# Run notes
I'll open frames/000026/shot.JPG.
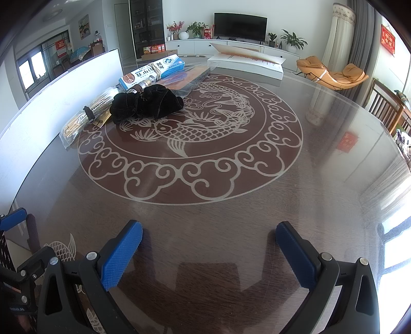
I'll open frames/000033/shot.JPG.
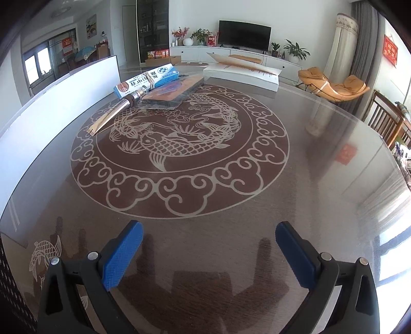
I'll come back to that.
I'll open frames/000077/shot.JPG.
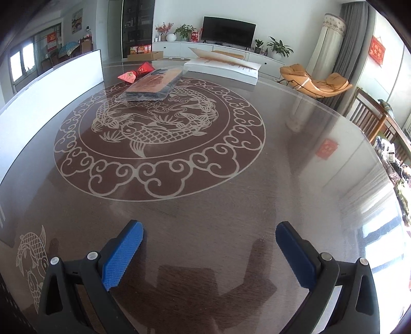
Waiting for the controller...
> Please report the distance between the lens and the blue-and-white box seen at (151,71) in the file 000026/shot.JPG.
253 mm
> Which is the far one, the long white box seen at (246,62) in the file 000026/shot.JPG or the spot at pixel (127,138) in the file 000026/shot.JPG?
the long white box seen at (246,62) in the file 000026/shot.JPG
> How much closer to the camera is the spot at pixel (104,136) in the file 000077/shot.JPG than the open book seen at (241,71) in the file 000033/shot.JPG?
178 mm
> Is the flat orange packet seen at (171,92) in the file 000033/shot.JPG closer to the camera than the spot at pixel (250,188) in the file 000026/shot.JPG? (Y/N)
N
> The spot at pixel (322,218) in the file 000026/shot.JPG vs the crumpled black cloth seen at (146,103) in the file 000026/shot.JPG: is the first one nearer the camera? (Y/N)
Y
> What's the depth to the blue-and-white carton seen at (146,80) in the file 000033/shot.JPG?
264 mm
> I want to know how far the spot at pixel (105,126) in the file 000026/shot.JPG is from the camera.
196 mm
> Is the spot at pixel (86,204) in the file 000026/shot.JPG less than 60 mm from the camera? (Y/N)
N
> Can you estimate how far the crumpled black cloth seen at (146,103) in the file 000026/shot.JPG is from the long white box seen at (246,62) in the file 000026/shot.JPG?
306 mm
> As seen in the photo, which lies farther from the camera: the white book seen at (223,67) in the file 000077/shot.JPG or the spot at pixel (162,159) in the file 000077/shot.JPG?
the white book seen at (223,67) in the file 000077/shot.JPG
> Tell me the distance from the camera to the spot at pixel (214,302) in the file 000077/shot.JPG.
84 mm
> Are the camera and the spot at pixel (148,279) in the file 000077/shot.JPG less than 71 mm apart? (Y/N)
N
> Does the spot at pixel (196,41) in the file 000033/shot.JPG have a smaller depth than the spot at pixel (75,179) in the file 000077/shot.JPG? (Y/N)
N
